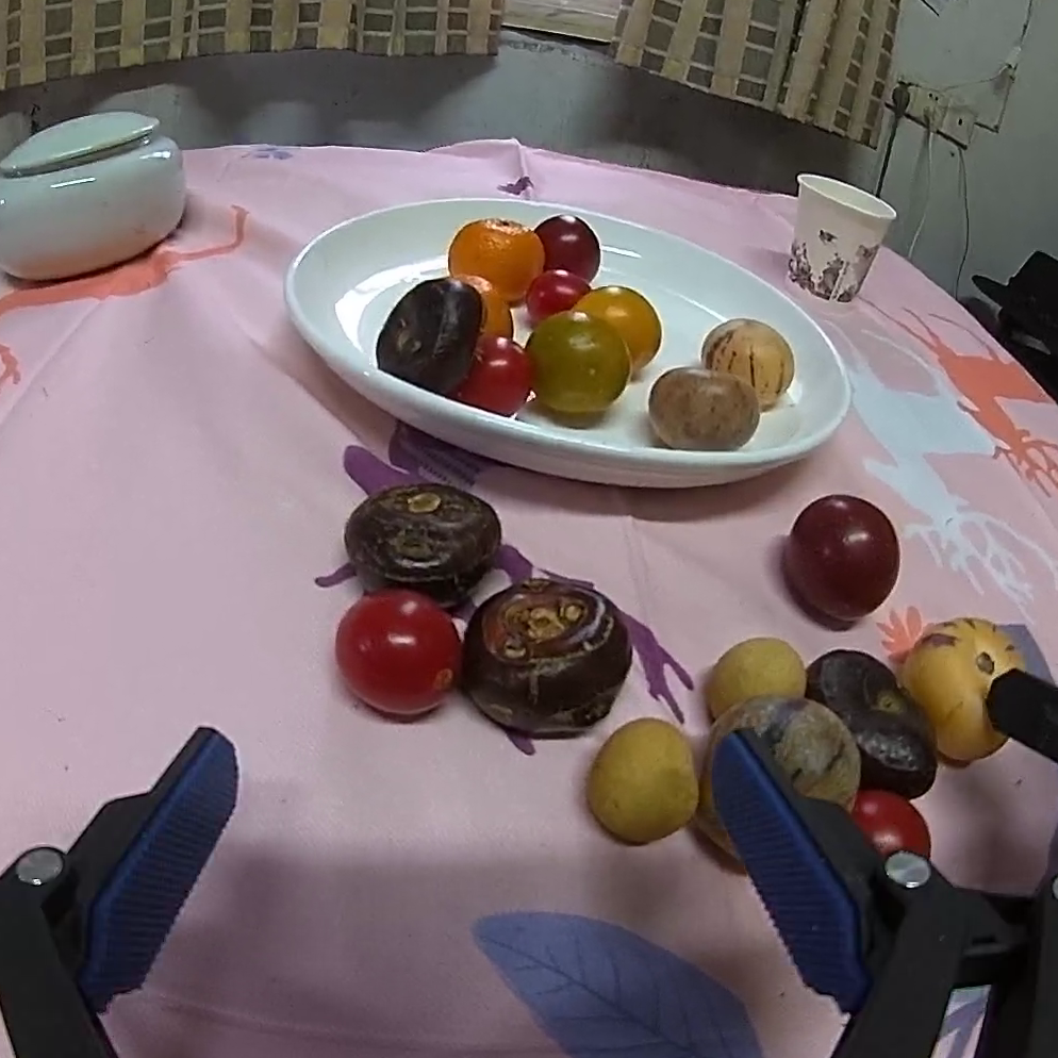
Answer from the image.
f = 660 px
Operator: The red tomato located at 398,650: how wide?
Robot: 0.029 m
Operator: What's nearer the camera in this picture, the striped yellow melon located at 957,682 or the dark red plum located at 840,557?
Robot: the striped yellow melon
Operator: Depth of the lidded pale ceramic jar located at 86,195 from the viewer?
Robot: 0.282 m
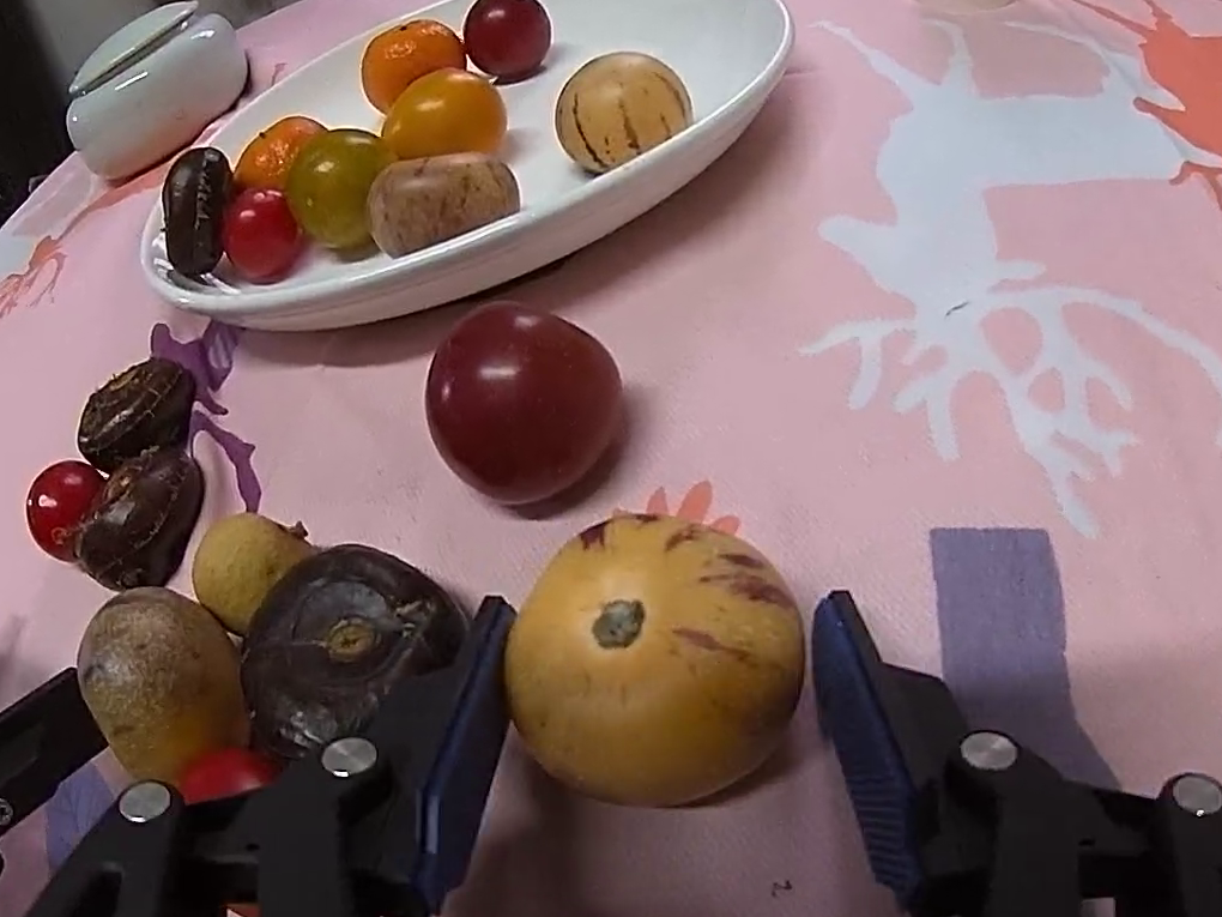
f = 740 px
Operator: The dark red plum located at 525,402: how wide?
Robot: 0.040 m
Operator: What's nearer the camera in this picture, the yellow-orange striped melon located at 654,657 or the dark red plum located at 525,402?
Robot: the yellow-orange striped melon
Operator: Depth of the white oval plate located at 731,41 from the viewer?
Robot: 0.250 m
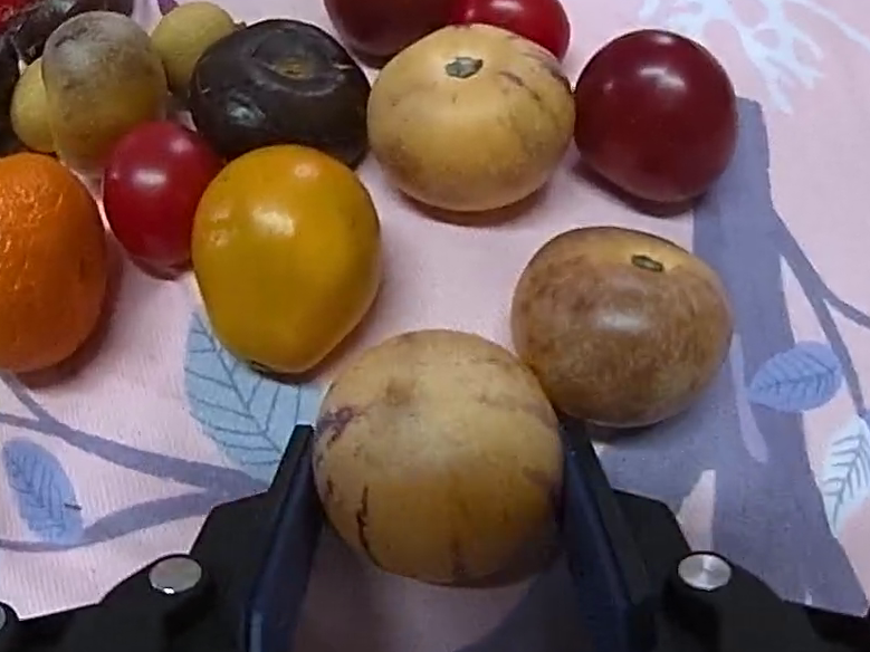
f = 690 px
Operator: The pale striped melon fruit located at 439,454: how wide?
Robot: 0.038 m
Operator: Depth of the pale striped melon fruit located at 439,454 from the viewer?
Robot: 0.096 m
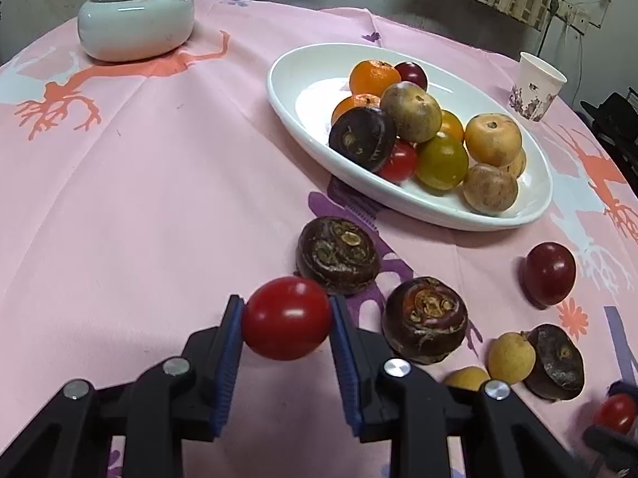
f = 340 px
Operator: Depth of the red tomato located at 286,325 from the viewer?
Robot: 0.102 m
